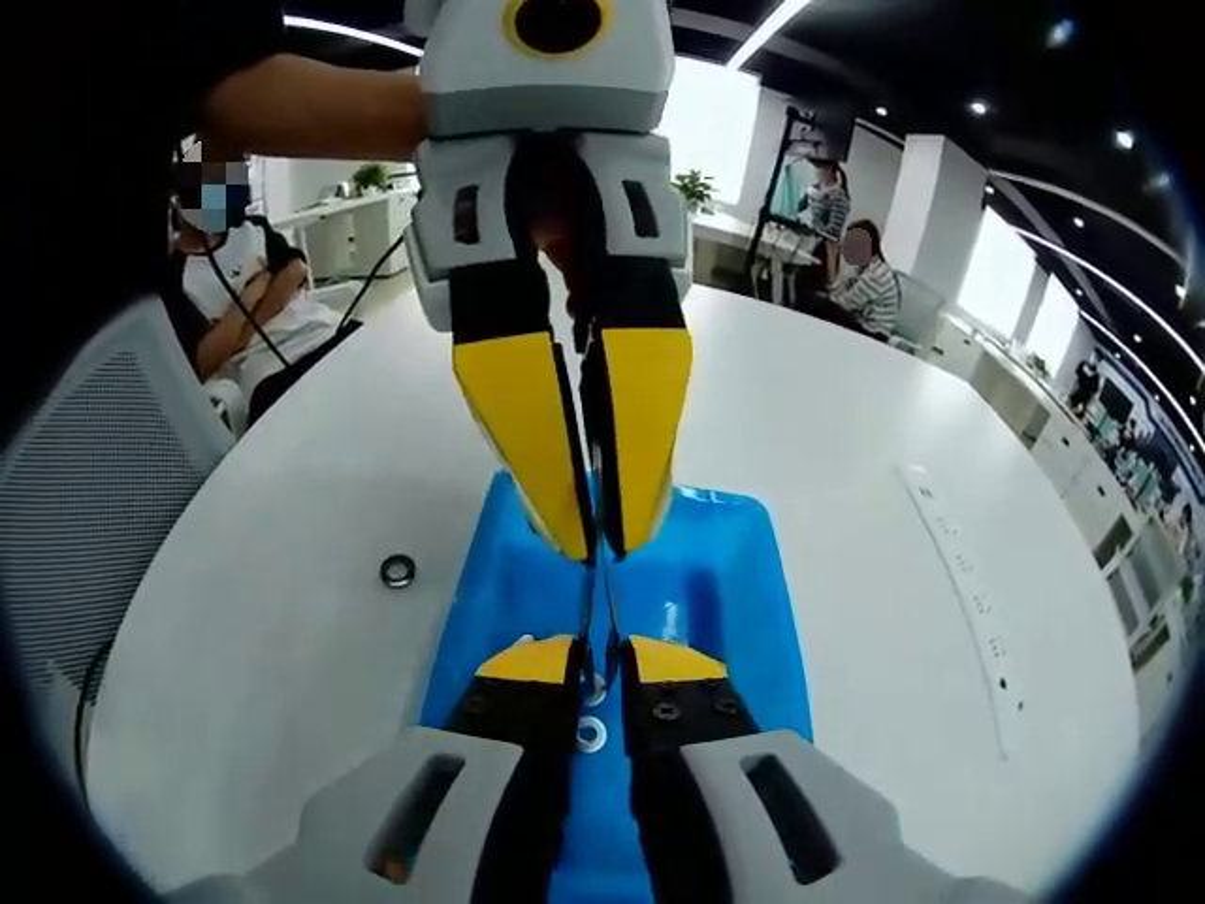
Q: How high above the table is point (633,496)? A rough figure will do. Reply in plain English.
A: It's 4 inches up.
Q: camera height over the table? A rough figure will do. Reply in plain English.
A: The camera is at 7 inches.
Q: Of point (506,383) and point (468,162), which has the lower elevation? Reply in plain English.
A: It's point (506,383).
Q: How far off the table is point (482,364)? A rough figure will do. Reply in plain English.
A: It's 5 inches up.
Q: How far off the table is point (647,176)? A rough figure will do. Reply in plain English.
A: It's 7 inches up.
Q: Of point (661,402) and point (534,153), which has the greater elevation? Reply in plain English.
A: Point (534,153) is higher.
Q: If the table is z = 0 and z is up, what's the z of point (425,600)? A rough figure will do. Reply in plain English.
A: Its height is 0 inches.
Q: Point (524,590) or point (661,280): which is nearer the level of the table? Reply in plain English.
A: Point (524,590) is lower.
